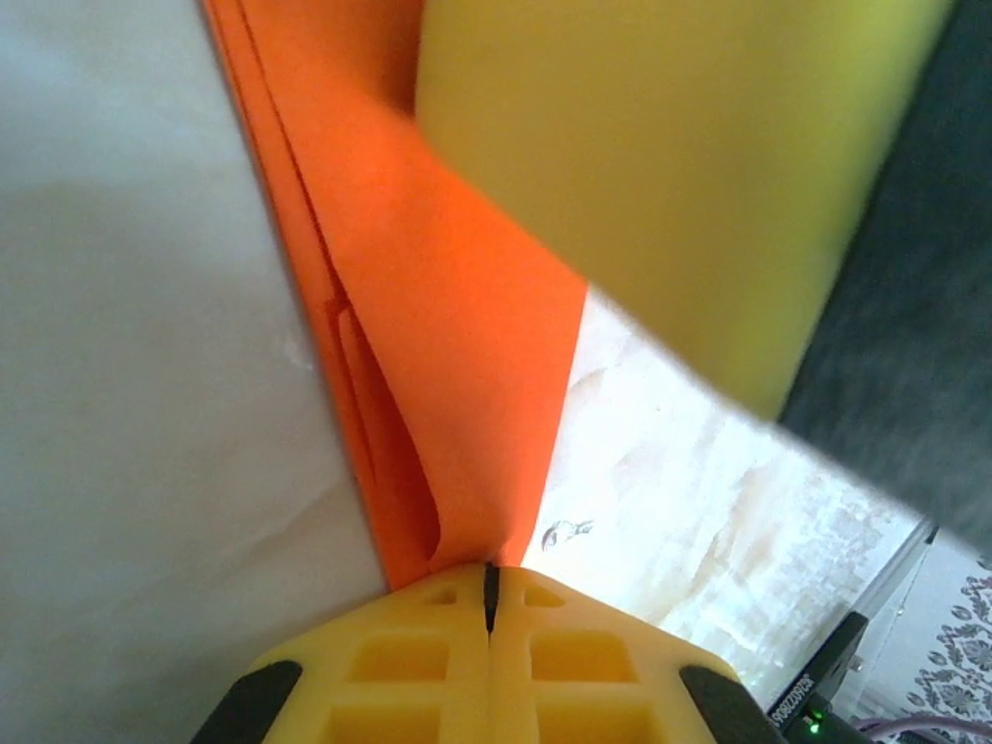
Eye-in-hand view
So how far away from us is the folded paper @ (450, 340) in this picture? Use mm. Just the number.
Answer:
71
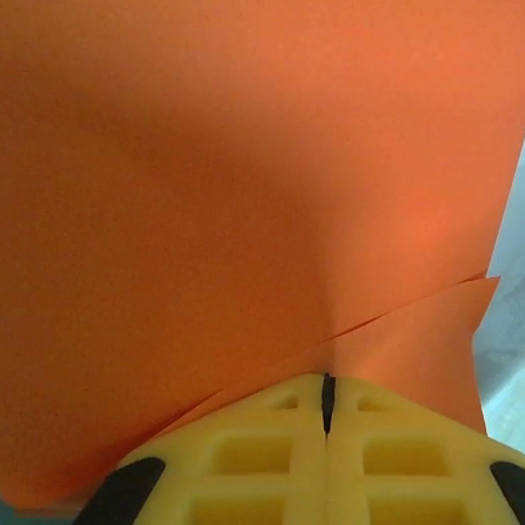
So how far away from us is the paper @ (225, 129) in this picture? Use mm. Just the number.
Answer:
67
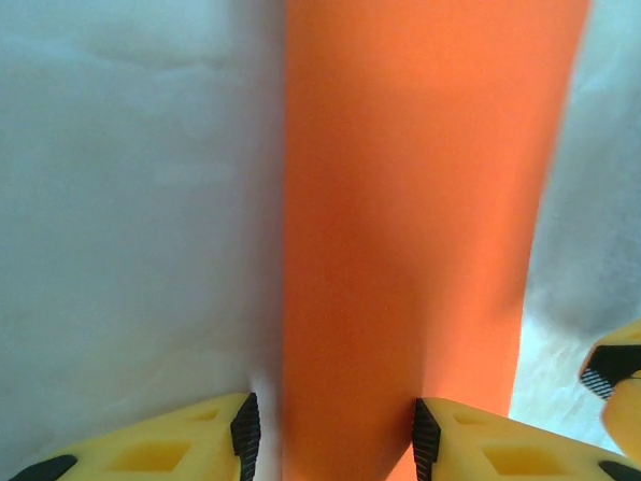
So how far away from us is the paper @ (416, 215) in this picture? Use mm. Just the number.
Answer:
101
